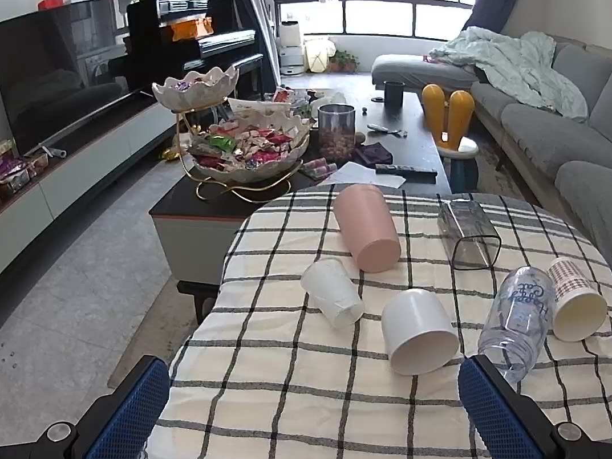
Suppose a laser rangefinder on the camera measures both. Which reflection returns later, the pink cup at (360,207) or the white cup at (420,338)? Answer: the pink cup
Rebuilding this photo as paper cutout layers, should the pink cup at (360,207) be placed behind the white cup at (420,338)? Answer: yes
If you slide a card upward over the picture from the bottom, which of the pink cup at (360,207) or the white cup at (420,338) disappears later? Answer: the pink cup
